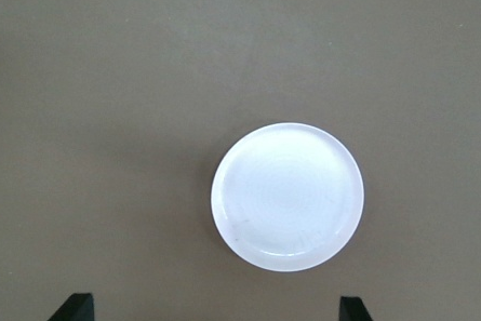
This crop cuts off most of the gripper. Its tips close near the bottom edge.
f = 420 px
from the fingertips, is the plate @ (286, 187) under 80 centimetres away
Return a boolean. true
